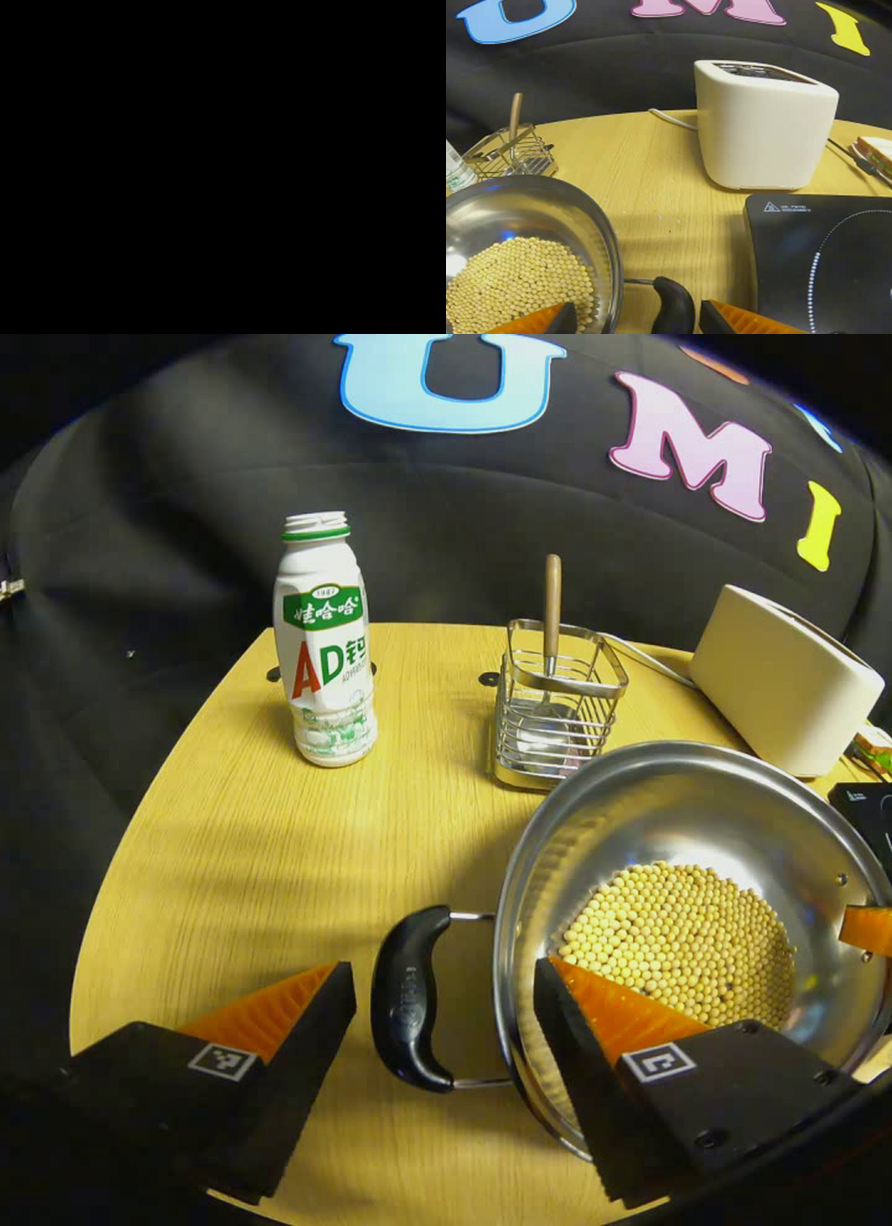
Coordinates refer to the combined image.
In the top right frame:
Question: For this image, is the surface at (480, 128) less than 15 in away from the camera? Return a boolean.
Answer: false

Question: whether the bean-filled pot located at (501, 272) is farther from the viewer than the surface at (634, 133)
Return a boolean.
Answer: false

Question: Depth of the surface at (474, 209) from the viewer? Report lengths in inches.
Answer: about 6.9 in

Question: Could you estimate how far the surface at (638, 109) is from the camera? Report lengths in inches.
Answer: about 23.6 in

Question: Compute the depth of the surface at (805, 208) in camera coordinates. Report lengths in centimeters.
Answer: about 18.0 cm

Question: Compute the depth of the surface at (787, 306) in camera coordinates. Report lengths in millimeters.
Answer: about 110 mm

